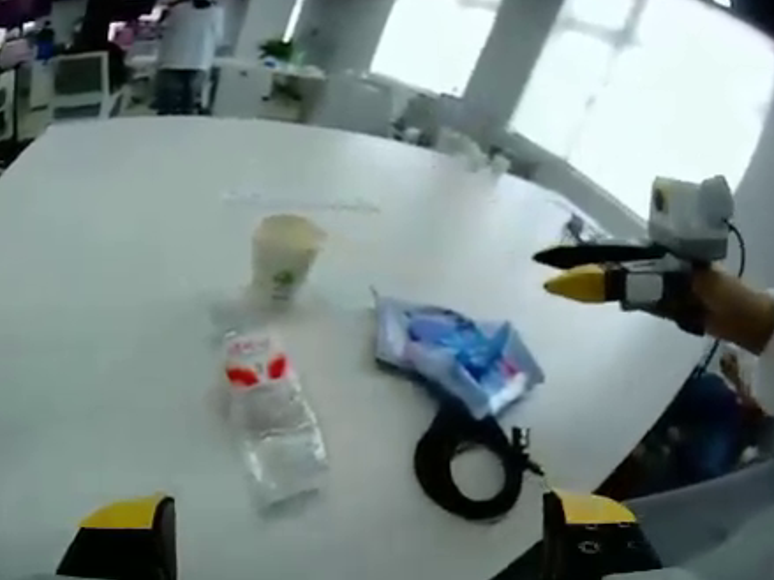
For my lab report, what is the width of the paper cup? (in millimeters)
62 millimeters
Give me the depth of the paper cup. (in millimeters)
336 millimeters
